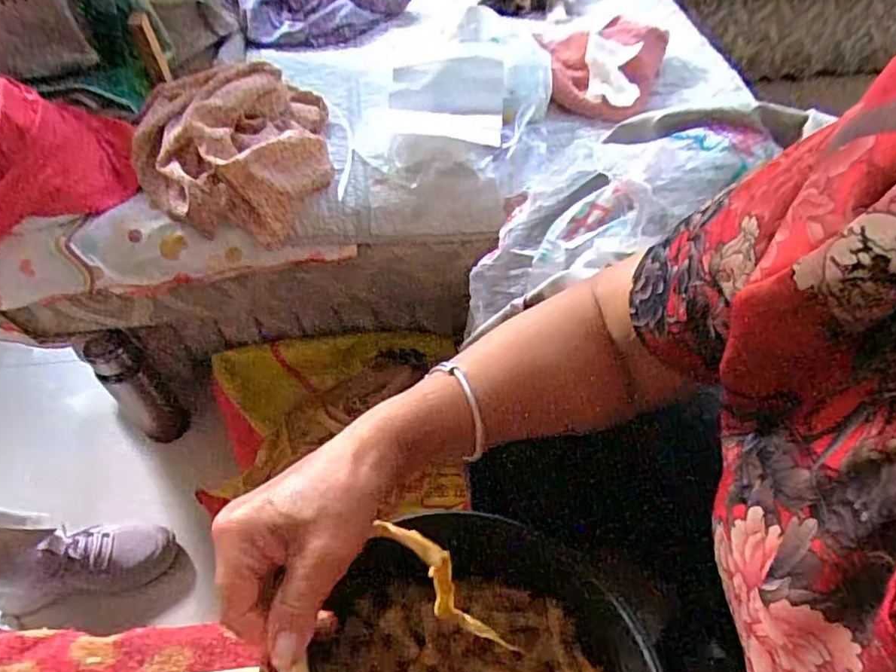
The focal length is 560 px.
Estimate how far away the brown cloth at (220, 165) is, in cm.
66.7
